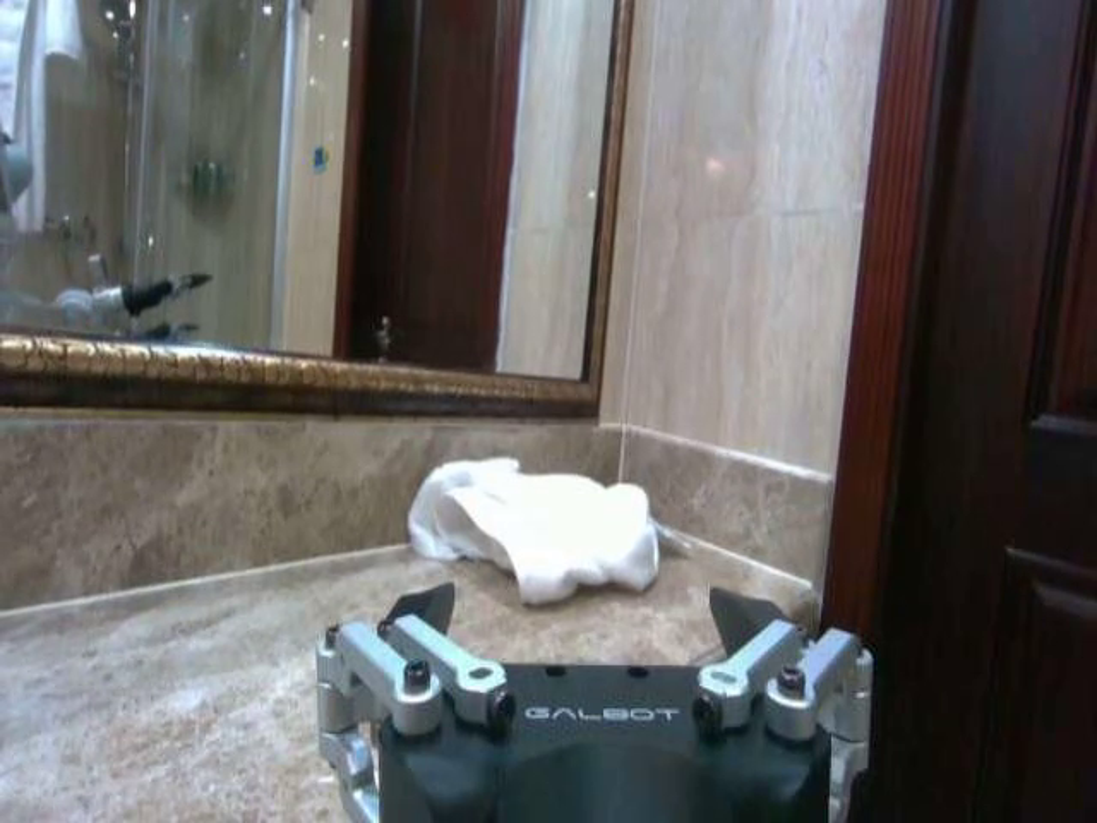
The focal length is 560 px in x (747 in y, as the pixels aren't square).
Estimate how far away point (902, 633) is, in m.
0.80
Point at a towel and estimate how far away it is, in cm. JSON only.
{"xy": [569, 532], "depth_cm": 66.4}
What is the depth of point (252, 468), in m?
0.59
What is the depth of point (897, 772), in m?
0.81
